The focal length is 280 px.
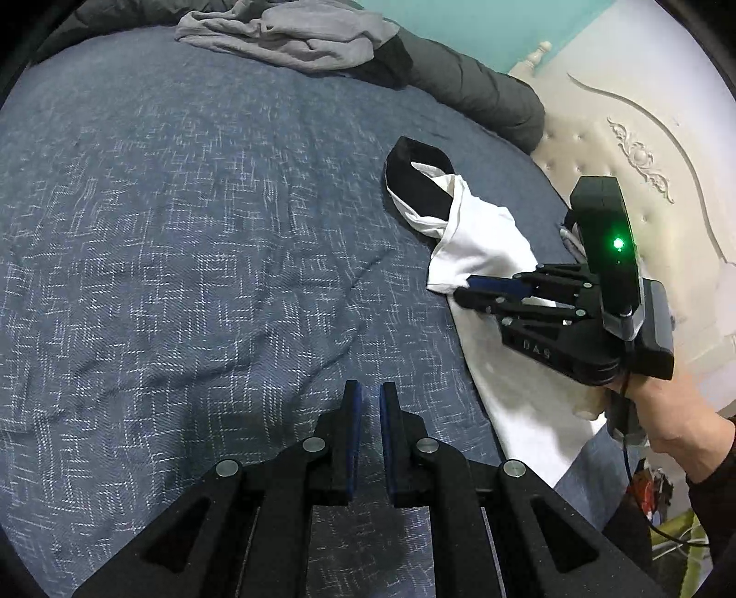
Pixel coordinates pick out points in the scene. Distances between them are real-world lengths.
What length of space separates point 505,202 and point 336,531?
1.787ft

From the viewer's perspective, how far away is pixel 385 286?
0.225m

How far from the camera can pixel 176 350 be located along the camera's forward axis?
0.130 metres

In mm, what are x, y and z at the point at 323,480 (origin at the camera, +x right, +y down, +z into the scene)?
(-13, 50, 72)

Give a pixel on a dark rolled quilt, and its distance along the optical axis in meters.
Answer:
(474,87), 0.649 meters

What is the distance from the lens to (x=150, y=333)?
4.98 inches

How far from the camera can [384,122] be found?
0.404 m

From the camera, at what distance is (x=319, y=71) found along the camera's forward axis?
1.446 ft

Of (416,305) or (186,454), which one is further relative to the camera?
(416,305)

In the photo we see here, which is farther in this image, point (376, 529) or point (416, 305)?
point (416, 305)

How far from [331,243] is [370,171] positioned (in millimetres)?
130

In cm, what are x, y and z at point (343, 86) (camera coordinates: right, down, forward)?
(-5.0, -46.0, 44.3)

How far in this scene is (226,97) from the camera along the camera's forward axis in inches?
10.20

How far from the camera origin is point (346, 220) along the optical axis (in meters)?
0.237

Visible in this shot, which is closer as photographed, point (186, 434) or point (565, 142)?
point (186, 434)

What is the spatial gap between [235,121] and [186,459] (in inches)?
12.95

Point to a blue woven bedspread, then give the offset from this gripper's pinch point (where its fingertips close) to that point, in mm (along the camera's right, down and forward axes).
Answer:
[183,229], offset (-131, -93, 34)

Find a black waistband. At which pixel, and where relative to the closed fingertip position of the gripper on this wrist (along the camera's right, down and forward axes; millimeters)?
[418,188], offset (49, -153, 121)

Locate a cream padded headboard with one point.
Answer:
(644,161)

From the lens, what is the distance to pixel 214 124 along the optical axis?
226 mm

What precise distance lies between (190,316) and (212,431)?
0.225ft
